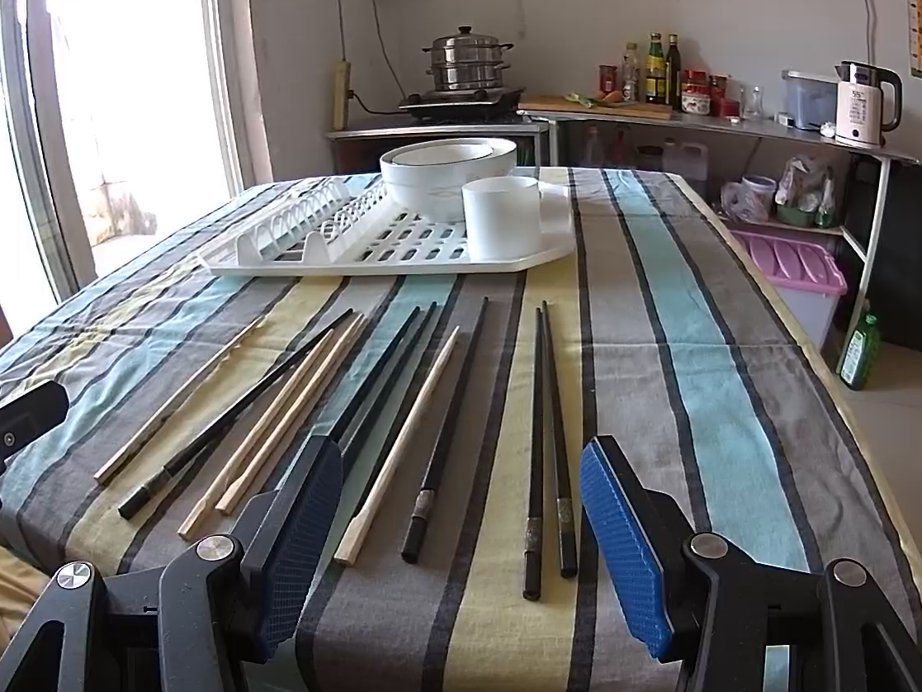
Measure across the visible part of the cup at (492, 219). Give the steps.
Actual size: about 6.5 cm
Edges: (465, 222), (540, 215)
Apparent size = sqrt((540 - 465)^2 + (222 - 215)^2) = 75 px
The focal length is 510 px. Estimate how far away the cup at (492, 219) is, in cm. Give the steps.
Depth = focal length * actual size / apparent size = 510 * 6.5 / 75 = 44.2 cm
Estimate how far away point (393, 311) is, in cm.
38.8
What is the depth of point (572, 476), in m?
0.229
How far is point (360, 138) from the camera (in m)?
1.539
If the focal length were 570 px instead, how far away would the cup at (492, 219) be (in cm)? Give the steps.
Depth = focal length * actual size / apparent size = 570 * 6.5 / 75 = 49.4 cm
